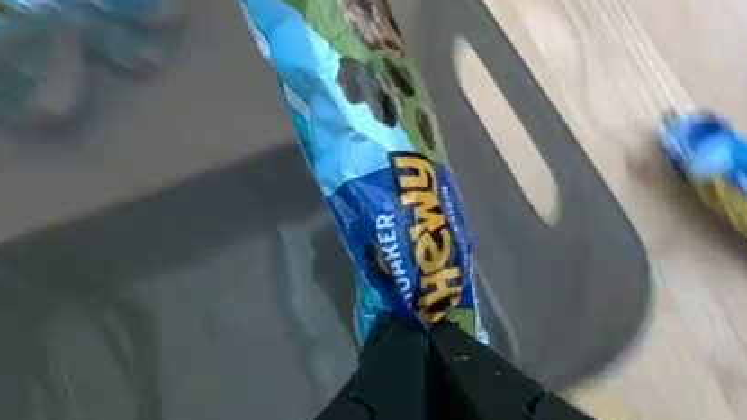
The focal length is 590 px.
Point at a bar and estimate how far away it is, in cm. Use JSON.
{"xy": [407, 314], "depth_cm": 9.9}
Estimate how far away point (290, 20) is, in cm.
10.2
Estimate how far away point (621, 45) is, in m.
0.235
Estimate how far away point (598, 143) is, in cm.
21.8
